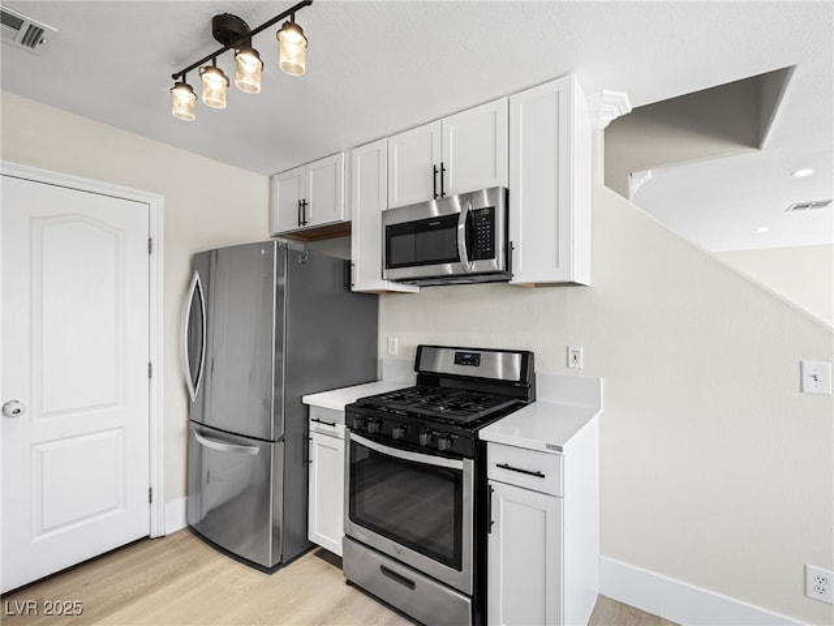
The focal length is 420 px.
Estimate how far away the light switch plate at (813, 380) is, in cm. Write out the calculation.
Opposite edges: (815, 360), (815, 395)
Real size ≈ 13.9 cm
Apparent size = 395 - 360 = 35 px
Distance from the camera = focal length · real size / apparent size = 420 · 13.9 / 35 = 166.8 cm
